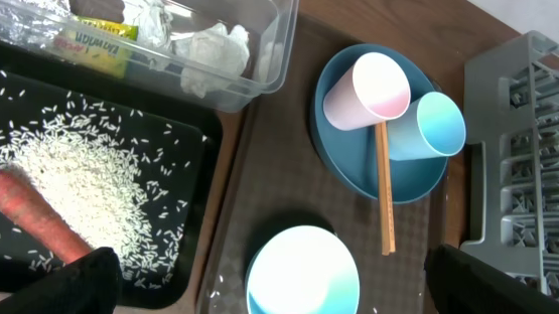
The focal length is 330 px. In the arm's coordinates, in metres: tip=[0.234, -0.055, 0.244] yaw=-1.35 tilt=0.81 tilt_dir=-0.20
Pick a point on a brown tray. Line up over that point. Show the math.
Brown tray: at (285, 193)
Going straight down, the gripper lands at: (168, 242)
Offset right in the picture ≈ 0.125 m
Offset up in the picture ≈ 0.055 m
Picture right, in the arm's axes = (cos(yaw), sin(yaw)) = (cos(-1.35), sin(-1.35)) = (0.219, -0.976)
Picture up, in the arm's axes = (-sin(yaw), cos(yaw)) = (0.976, 0.219)
Move = offset right · picture right + offset up · picture up = 0.125 · (0.219, -0.976) + 0.055 · (0.976, 0.219) = (0.081, -0.110) m
Target = tip + move = (0.234, -0.055) + (0.081, -0.110) = (0.315, -0.165) m
Distance to move = √(0.081² + (-0.110)²) = 0.137 m
Already lined up (within 0.02 m)? 0.137 ≥ 0.02, so no
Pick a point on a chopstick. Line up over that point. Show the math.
Chopstick: at (388, 247)
Going straight down, the gripper lands at: (168, 242)
Offset right in the picture ≈ 0.205 m
Offset up in the picture ≈ -0.003 m
Picture right, in the arm's axes = (cos(yaw), sin(yaw)) = (cos(-1.35), sin(-1.35)) = (0.219, -0.976)
Picture up, in the arm's axes = (-sin(yaw), cos(yaw)) = (0.976, 0.219)
Move = offset right · picture right + offset up · picture up = 0.205 · (0.219, -0.976) + (-0.003) · (0.976, 0.219) = (0.042, -0.201) m
Target = tip + move = (0.234, -0.055) + (0.042, -0.201) = (0.276, -0.256) m
Distance to move = √(0.042² + (-0.201)²) = 0.205 m
Already lined up (within 0.02 m)? 0.205 ≥ 0.02, so no
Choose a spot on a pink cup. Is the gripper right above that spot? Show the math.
Pink cup: at (368, 97)
Going straight down, the gripper lands at: (168, 242)
Offset right in the picture ≈ 0.187 m
Offset up in the picture ≈ 0.154 m
Picture right, in the arm's axes = (cos(yaw), sin(yaw)) = (cos(-1.35), sin(-1.35)) = (0.219, -0.976)
Picture up, in the arm's axes = (-sin(yaw), cos(yaw)) = (0.976, 0.219)
Move = offset right · picture right + offset up · picture up = 0.187 · (0.219, -0.976) + 0.154 · (0.976, 0.219) = (0.191, -0.149) m
Target = tip + move = (0.234, -0.055) + (0.191, -0.149) = (0.425, -0.204) m
Distance to move = √(0.191² + (-0.149)²) = 0.242 m
Lined up (within 0.02 m)? 0.242 ≥ 0.02, so no
